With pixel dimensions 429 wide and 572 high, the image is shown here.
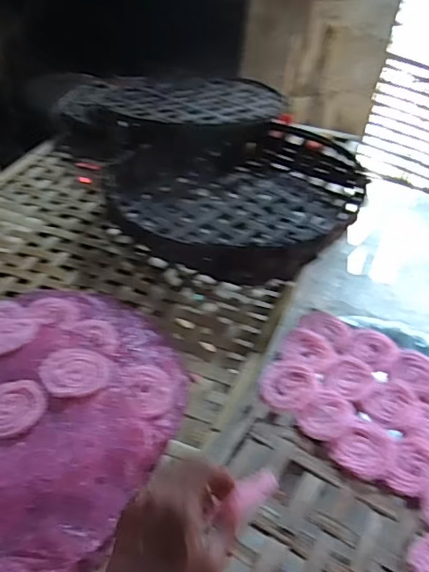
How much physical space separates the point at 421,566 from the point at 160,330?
410 millimetres

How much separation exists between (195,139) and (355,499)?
0.710 metres

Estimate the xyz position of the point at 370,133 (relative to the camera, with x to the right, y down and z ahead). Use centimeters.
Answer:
(72.7, -71.1, 251.3)

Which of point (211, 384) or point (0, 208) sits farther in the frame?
point (0, 208)

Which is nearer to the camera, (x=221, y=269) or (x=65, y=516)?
(x=65, y=516)

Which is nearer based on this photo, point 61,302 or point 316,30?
point 61,302

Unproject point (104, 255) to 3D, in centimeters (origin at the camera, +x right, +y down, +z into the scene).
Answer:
(-17.6, -4.8, 83.4)

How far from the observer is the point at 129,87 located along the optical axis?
3.939 ft

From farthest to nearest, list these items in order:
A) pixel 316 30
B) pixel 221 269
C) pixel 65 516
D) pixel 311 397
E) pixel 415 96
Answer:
1. pixel 415 96
2. pixel 316 30
3. pixel 221 269
4. pixel 311 397
5. pixel 65 516

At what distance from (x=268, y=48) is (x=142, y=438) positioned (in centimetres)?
168.6

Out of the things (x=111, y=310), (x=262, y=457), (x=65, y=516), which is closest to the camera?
(x=65, y=516)

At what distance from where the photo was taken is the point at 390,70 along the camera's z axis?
235.8 centimetres

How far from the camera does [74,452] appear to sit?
0.553 m

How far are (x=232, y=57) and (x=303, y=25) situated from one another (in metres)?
0.555

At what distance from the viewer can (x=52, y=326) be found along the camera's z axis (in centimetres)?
68.3

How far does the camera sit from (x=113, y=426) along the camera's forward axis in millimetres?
583

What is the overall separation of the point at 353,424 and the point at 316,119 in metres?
1.810

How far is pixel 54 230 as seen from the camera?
2.853 ft

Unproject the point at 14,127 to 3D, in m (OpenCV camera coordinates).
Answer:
(-0.812, -0.639, 2.137)

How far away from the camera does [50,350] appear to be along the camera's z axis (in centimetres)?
64.3

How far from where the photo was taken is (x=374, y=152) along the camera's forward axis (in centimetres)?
254.3

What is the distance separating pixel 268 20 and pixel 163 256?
134.3 cm

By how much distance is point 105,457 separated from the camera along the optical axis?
0.557m
